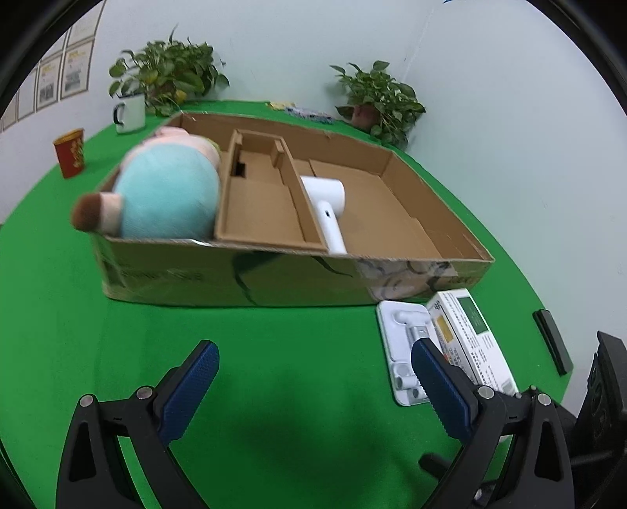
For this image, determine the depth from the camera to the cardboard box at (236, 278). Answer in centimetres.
17.2 centimetres
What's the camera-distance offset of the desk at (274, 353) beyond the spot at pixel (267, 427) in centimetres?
4.2 centimetres
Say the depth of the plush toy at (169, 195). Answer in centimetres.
15.1 centimetres
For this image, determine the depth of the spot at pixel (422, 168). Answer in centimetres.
85.9 centimetres
